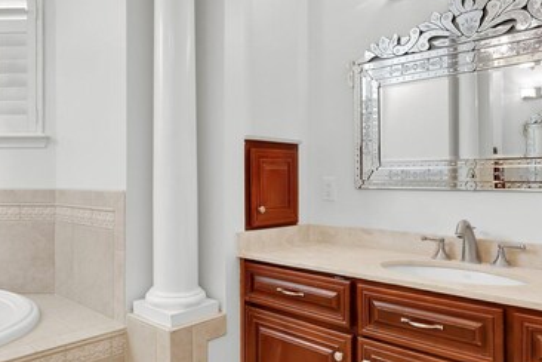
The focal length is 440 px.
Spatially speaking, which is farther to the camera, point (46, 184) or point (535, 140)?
point (46, 184)

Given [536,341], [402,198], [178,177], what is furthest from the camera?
[402,198]

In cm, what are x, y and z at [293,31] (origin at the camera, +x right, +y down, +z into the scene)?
(12, -86, 257)

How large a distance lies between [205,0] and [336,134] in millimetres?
1016

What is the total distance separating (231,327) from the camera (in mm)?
2086

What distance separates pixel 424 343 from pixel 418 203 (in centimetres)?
81

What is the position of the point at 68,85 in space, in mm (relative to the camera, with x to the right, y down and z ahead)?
(-1156, -548, 2352)

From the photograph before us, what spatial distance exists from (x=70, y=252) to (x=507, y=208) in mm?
2171

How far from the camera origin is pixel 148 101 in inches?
81.8

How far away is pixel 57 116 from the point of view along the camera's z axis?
2434mm

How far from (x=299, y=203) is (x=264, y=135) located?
0.46 m

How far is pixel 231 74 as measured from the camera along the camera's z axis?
2087mm

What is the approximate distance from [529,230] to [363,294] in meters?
0.78

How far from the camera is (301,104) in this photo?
2.58 m

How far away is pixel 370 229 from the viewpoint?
7.88ft

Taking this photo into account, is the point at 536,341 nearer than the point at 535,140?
Yes

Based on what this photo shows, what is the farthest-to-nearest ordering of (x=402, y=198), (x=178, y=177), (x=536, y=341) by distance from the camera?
(x=402, y=198) > (x=178, y=177) > (x=536, y=341)

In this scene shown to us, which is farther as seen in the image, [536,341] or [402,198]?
[402,198]

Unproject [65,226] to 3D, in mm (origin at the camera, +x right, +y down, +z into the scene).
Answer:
(-1195, 264, 2404)

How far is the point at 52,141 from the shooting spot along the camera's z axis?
2.46m

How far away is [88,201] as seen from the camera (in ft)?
7.35

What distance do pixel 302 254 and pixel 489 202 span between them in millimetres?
828

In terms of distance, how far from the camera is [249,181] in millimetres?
2207
